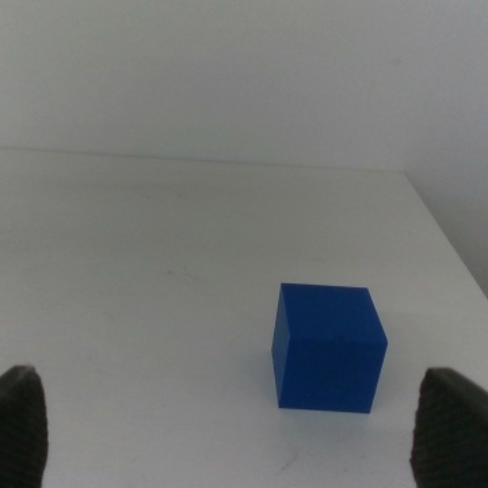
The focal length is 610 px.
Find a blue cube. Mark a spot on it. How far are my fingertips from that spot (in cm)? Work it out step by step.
Where the fingertips would meet: pixel (236, 406), depth ≈ 11.9 cm
Blue cube: pixel (330, 344), depth ≈ 31.7 cm
Ahead = object depth − fingertip depth = 31.7 − 11.9 = 19.8 cm
Right of the fingertips ≈ 5.9 cm
Down from the fingertips ≈ 2.1 cm
Straight-line distance = √(ahead² + right² + down²) = √(19.8² + 5.9² + 2.1²) = 20.8 cm
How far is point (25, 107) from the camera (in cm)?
63.2
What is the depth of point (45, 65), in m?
0.611
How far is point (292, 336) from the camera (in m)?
0.316
